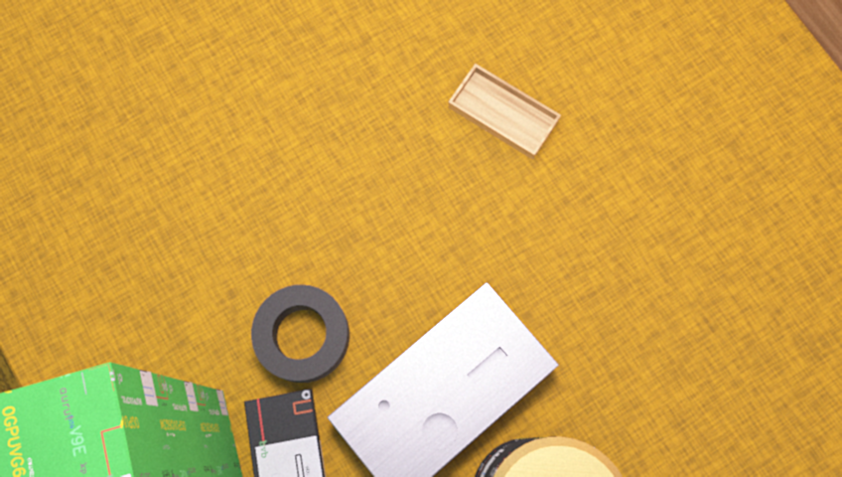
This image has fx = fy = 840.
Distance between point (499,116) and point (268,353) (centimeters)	20.9
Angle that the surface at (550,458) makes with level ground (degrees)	0
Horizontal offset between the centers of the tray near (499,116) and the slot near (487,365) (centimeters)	16.5
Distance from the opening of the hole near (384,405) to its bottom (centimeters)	0.6
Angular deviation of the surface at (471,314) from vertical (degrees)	90
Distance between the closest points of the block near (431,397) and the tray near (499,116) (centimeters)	9.1
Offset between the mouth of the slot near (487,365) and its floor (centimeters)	0.6
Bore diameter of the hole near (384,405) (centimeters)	0.7
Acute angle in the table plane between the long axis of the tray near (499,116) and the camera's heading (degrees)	56
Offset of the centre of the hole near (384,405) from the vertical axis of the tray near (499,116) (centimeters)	20.1
